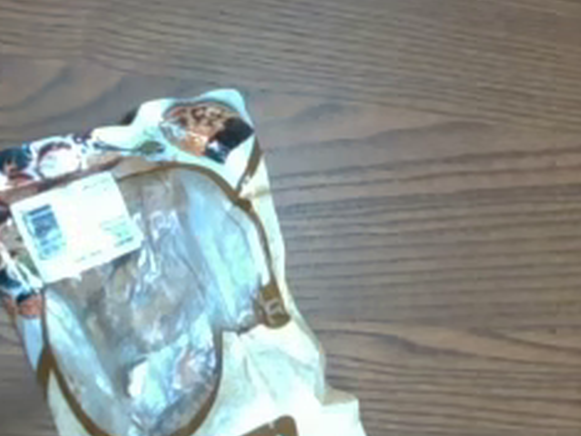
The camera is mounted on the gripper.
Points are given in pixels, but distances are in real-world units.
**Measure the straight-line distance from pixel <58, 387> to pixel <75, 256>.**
6.6 centimetres

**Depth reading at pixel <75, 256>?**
36.3 centimetres

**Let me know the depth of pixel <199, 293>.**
38.4 centimetres

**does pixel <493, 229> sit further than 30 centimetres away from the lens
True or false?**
true

